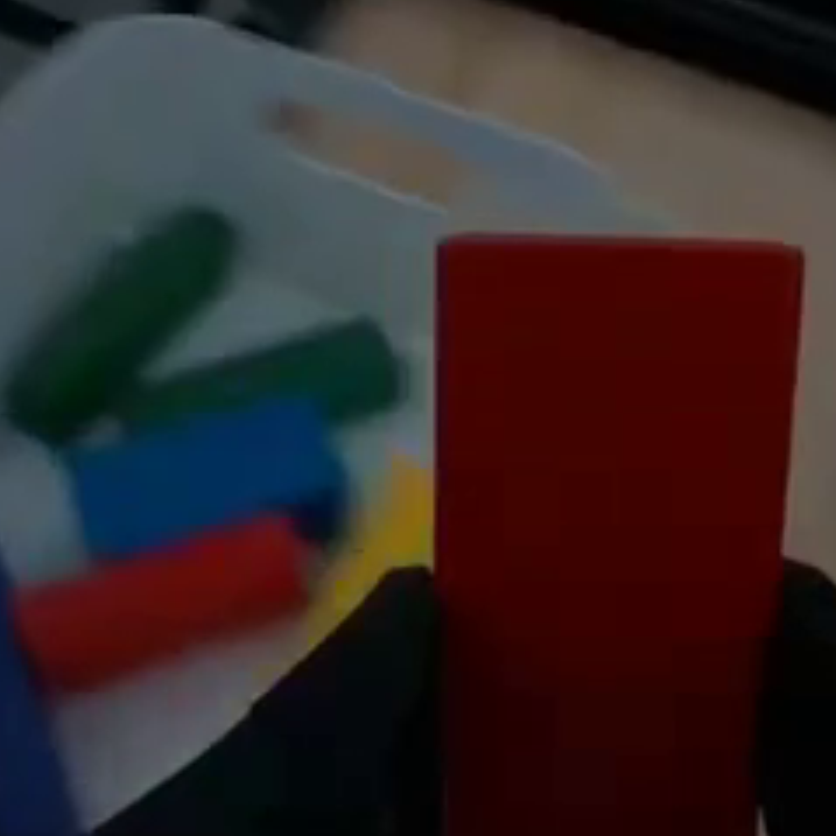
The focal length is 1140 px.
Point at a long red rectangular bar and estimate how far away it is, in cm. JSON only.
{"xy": [617, 341], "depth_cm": 9.1}
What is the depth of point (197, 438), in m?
0.27
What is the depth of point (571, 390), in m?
0.09
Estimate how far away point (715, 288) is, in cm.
9.0
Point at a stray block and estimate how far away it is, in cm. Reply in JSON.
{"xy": [218, 466], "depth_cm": 26.8}
